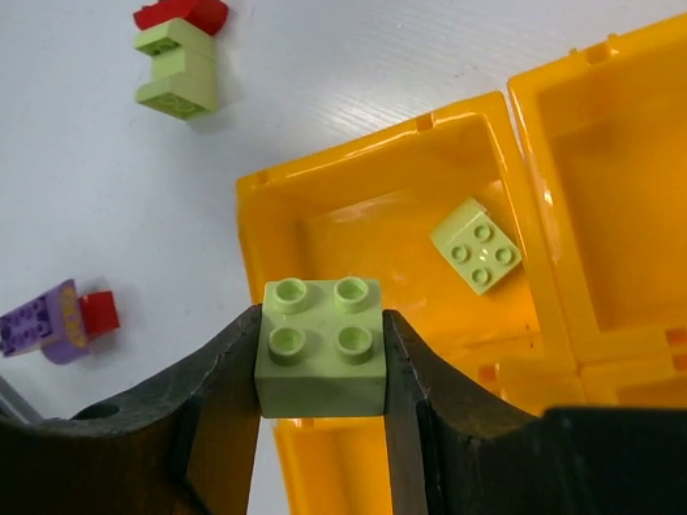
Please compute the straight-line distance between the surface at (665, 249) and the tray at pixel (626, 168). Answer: 4.4 cm
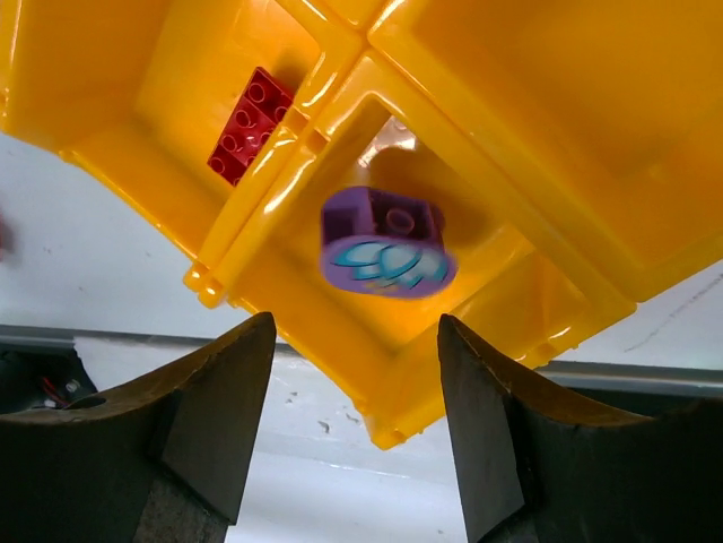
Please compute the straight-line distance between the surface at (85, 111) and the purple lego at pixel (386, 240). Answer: 17.5 cm
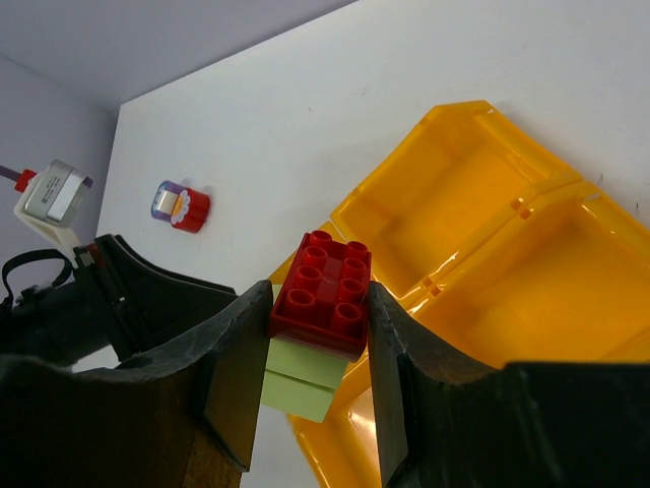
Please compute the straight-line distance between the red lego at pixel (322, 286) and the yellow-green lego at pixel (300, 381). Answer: 3.8 cm
